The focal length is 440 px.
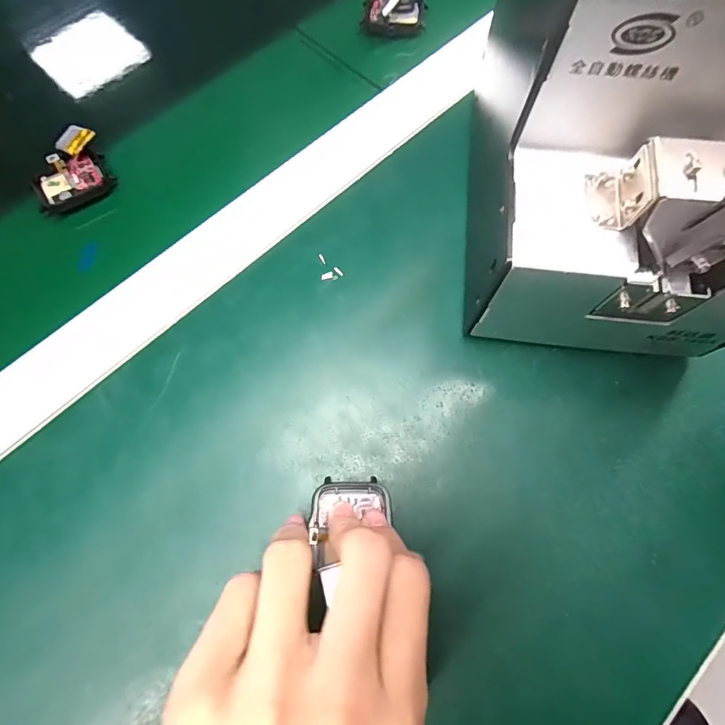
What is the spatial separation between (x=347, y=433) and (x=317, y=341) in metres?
0.054

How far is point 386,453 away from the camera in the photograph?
22.4 cm

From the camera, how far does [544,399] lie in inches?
9.04

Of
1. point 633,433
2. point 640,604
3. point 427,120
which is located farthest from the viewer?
point 427,120

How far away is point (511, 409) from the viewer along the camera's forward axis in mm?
229

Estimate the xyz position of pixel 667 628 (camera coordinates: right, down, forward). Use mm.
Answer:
(138, 120, 197)

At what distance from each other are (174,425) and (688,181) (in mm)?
246

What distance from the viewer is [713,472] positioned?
22.0 centimetres

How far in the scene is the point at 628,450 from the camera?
0.224 m

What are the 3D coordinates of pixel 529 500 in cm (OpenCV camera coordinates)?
(8.3, 6.8, 21.7)

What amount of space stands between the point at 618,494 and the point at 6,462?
0.311 metres

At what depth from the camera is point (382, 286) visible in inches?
9.98

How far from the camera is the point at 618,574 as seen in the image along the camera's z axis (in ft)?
0.672

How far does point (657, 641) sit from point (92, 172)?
40.0 centimetres

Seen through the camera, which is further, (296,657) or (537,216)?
(537,216)

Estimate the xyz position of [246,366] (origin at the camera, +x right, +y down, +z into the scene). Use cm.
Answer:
(-6.3, 0.2, 23.9)

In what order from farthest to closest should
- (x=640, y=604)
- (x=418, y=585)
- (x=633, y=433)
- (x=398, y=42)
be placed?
(x=398, y=42)
(x=633, y=433)
(x=640, y=604)
(x=418, y=585)

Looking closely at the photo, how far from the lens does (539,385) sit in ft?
0.758

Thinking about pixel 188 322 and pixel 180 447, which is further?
pixel 188 322

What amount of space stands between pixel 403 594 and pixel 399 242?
0.185m

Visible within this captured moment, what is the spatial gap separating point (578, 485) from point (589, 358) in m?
0.066

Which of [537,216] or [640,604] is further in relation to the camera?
[640,604]

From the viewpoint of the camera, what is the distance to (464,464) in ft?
0.731
